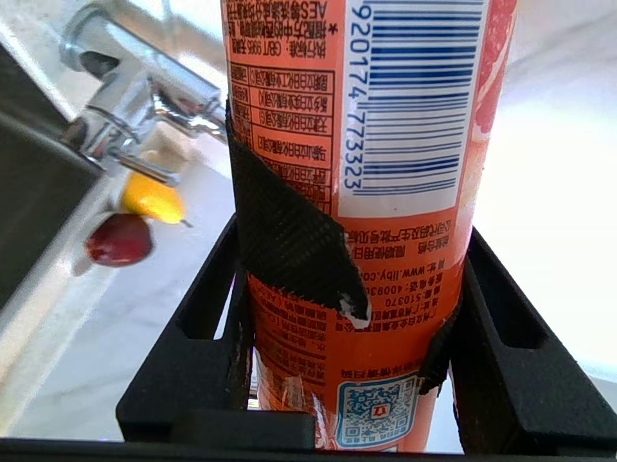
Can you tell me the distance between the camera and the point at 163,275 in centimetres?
65.5

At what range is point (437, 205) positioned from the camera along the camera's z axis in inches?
3.16

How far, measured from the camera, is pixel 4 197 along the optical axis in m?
0.498

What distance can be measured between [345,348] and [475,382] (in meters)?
0.029

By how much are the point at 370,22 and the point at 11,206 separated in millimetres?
571

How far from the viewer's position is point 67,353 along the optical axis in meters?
0.607

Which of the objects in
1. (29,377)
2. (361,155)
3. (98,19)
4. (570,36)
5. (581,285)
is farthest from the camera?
(29,377)

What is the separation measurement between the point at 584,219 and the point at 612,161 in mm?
78

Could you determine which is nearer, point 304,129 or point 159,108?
point 304,129

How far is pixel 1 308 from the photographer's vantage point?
48.8 centimetres

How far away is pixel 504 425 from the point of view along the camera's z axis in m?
0.073

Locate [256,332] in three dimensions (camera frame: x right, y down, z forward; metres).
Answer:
(-0.013, 0.025, 0.103)

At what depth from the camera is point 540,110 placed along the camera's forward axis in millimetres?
262

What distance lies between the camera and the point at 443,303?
0.092m

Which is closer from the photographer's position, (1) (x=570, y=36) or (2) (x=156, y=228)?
(1) (x=570, y=36)

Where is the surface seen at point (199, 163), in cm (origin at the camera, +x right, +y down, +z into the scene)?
(-18.0, -11.0, 68.6)
